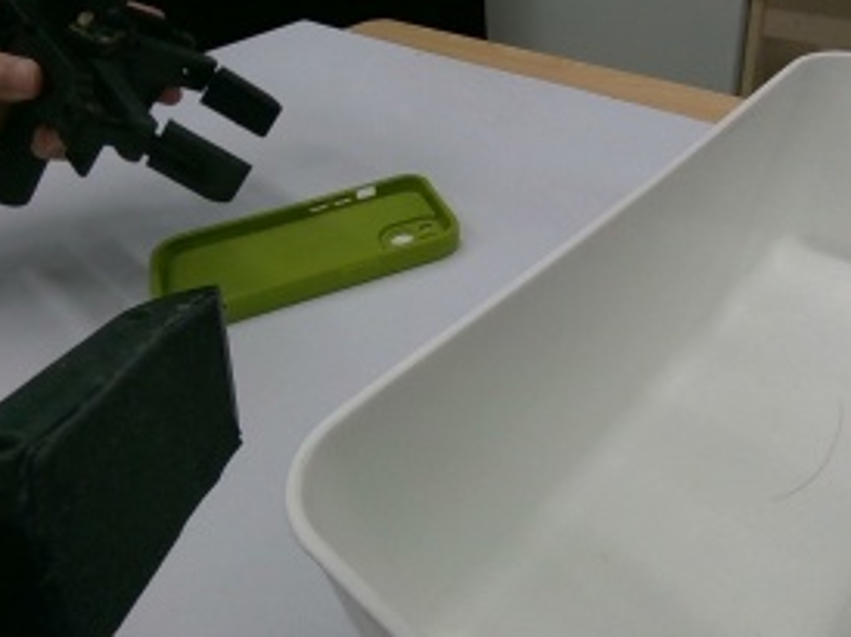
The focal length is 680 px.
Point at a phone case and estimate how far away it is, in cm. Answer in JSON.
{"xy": [287, 256], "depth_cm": 35.2}
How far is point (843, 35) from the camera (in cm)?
134.4
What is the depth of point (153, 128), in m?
0.291
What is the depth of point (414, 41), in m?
0.684
